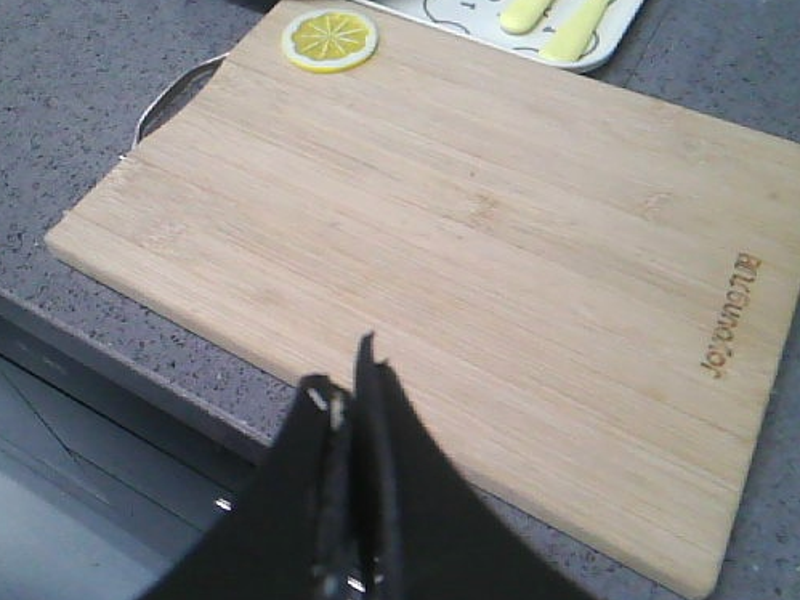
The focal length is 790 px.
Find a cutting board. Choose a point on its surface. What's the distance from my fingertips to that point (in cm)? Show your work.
Where the fingertips would meet: at (355, 432), depth ≈ 11.7 cm
Cutting board: at (470, 236), depth ≈ 38.3 cm
Ahead = object depth − fingertip depth = 38.3 − 11.7 = 26.6 cm
Right of the fingertips ≈ 6.3 cm
Down from the fingertips ≈ -2.2 cm
Total distance = √(ahead² + right² + down²) = √(26.6² + 6.3² + (-2.2)²) = 27.4 cm
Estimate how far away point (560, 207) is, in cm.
39.2
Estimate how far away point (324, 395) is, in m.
0.107
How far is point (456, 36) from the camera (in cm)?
47.6
